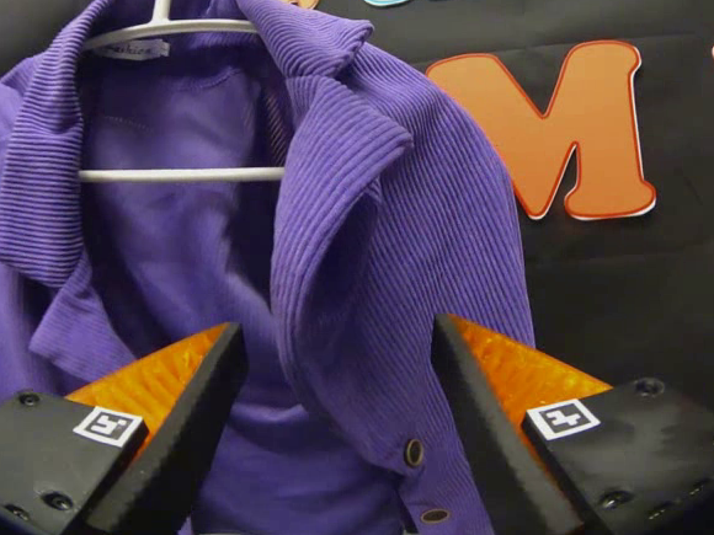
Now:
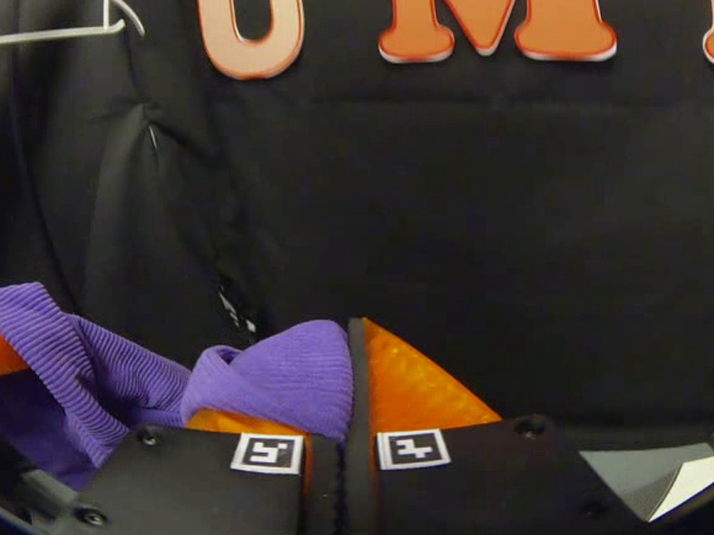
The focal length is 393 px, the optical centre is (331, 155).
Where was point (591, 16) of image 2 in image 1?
[634, 175]
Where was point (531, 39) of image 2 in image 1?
[579, 203]
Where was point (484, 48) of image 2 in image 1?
[536, 215]
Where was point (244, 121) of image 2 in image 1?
hidden
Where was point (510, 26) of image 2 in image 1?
[561, 191]
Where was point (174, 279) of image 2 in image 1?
hidden
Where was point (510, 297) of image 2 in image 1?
hidden
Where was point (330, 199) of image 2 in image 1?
hidden
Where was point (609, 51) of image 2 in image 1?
[649, 206]
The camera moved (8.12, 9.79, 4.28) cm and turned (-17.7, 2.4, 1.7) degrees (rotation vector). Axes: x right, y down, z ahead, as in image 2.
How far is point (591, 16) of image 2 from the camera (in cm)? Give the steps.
Match in image 1: (634, 175)
Lens distortion: too large to triangulate
Depth by eye ≈ 45.5 cm
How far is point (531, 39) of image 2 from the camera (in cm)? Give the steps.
Match in image 1: (579, 203)
Lens distortion: too large to triangulate
Depth by eye ≈ 51.6 cm
